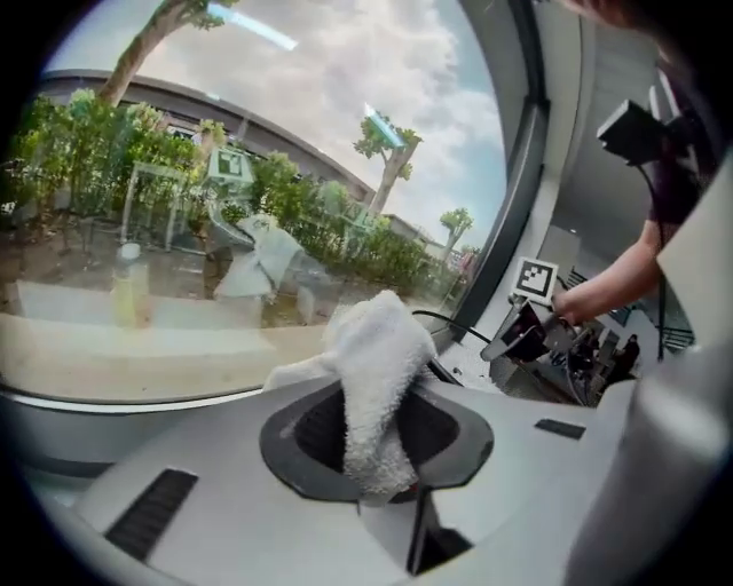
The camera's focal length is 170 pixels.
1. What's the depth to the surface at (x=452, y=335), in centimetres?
99 cm
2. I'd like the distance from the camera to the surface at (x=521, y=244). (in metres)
1.39 m
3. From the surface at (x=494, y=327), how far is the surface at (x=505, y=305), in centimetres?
26 cm
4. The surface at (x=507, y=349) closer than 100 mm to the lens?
no
